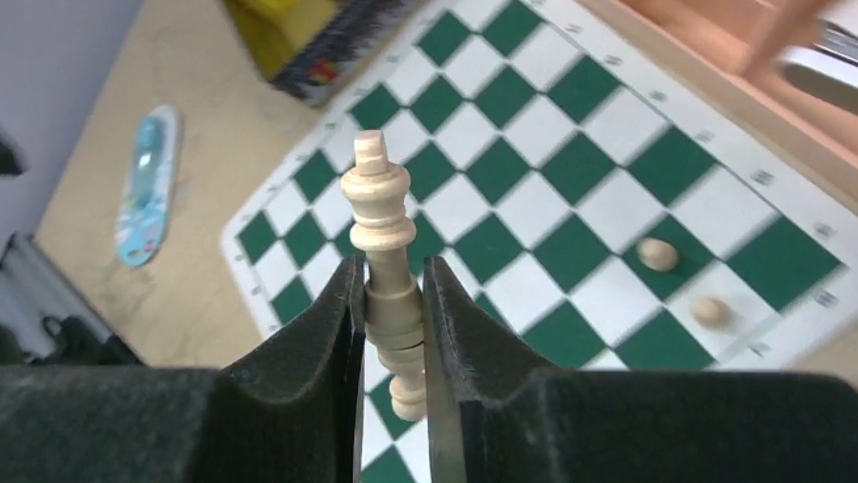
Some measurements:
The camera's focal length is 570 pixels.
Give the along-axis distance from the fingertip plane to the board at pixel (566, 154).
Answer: Looks like 16.5cm.
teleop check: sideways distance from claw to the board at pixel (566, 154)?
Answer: 10.3cm to the right, roughly.
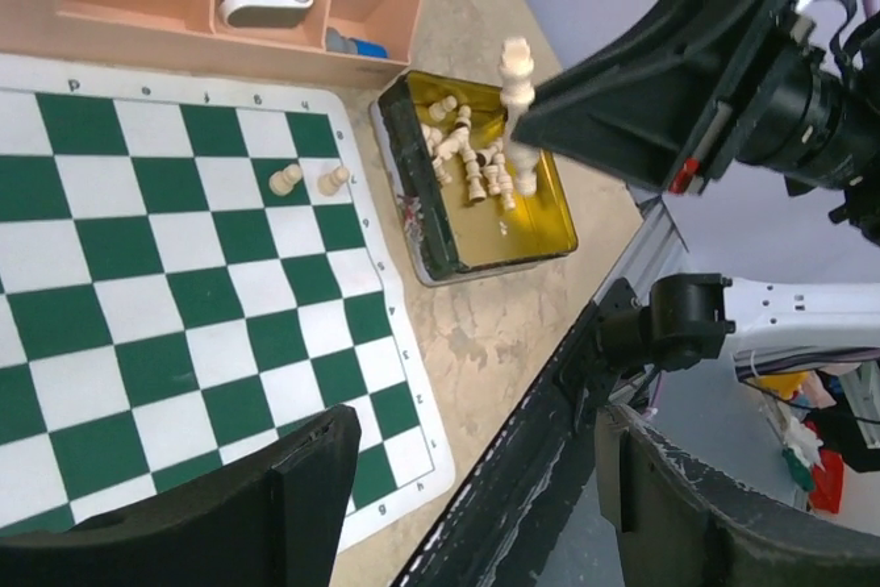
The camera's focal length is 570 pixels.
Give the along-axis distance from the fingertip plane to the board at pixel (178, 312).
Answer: Looks like 15.1cm.
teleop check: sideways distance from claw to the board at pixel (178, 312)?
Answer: 19.4cm to the left, roughly.
